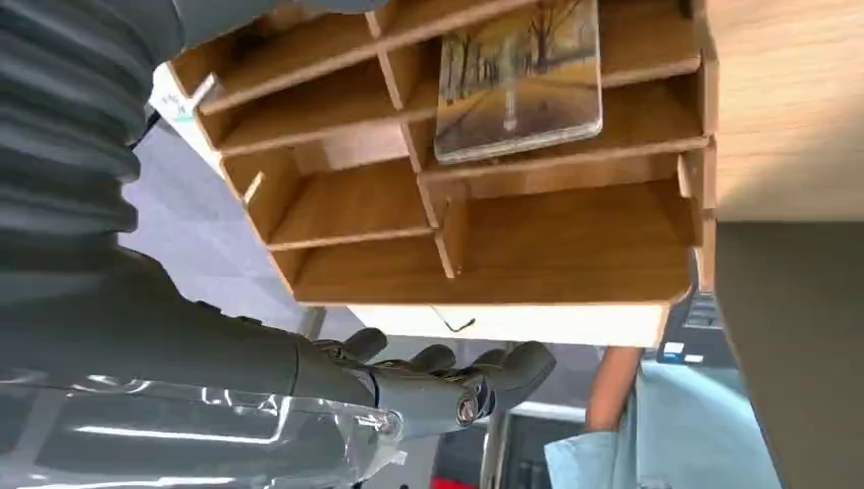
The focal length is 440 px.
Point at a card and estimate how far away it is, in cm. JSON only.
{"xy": [518, 83], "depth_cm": 14.7}
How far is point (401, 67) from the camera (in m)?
0.170
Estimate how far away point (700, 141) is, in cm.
13.9
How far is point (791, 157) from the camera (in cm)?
26.4
